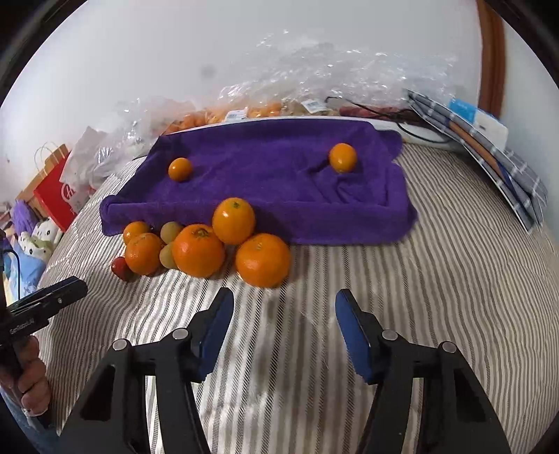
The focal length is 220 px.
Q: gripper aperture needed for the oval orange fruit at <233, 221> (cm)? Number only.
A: 3.2
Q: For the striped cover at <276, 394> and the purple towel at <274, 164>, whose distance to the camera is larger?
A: purple towel
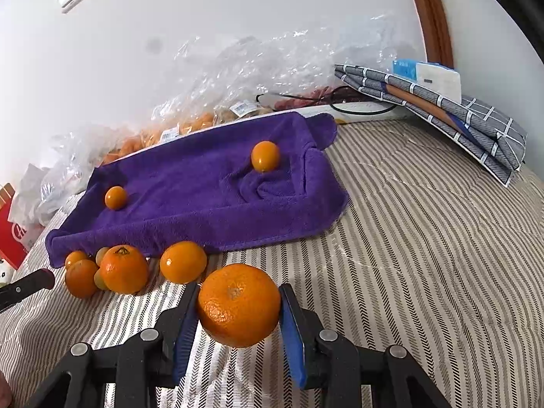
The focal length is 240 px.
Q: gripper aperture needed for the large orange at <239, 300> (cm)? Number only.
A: 3.7
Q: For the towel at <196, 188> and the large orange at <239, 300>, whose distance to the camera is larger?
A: towel
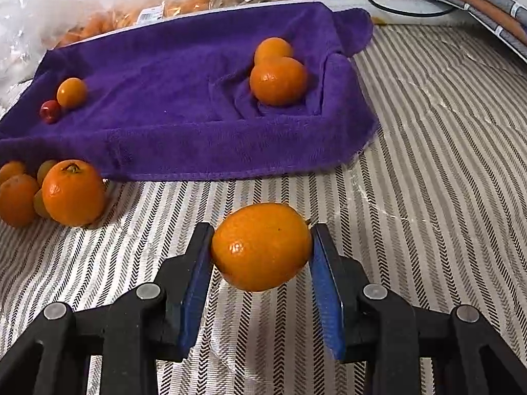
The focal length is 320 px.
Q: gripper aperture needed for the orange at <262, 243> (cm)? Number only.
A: 3.4
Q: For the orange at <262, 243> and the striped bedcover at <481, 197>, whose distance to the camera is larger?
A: striped bedcover
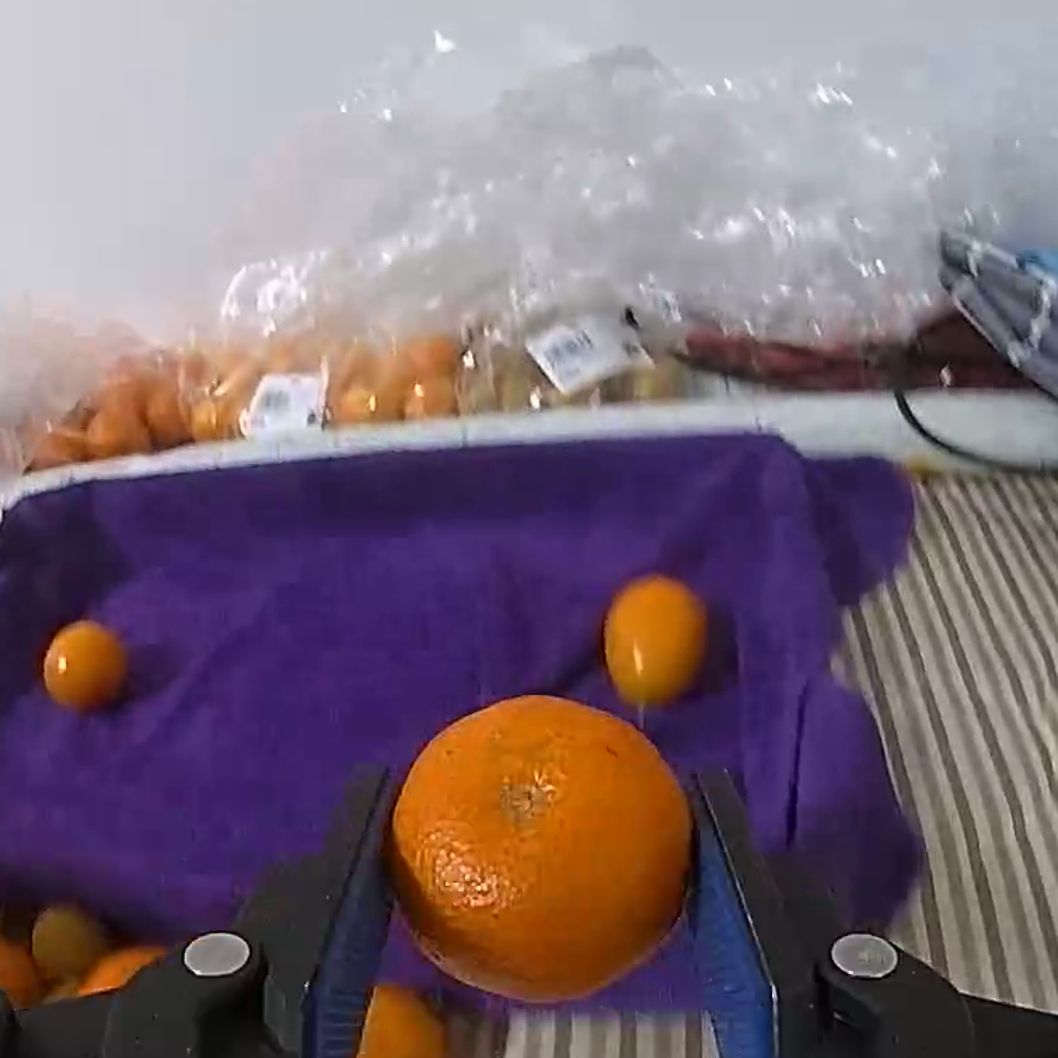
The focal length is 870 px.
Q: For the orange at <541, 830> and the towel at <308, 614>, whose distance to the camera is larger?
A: towel
